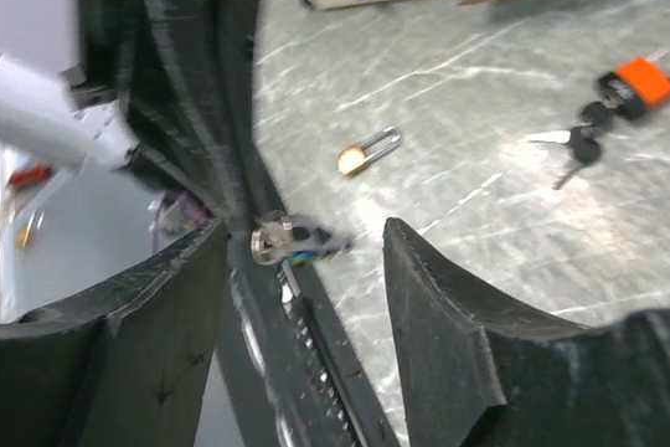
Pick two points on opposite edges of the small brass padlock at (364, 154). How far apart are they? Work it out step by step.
Real size: about 7.8 cm
Edge pixels: (339, 167), (400, 136)
Size in pixels = sqrt((400 - 339)^2 + (167 - 136)^2) = 68 px
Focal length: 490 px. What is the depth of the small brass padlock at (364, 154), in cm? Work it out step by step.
Distance from the camera = focal length * real size / size in pixels = 490 * 7.8 / 68 = 56.2 cm
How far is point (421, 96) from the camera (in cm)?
54.6
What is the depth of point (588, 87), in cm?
44.8
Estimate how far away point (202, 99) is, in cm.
19.1
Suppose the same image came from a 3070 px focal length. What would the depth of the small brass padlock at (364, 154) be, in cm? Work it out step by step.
Distance from the camera = focal length * real size / size in pixels = 3070 * 7.8 / 68 = 352.1 cm
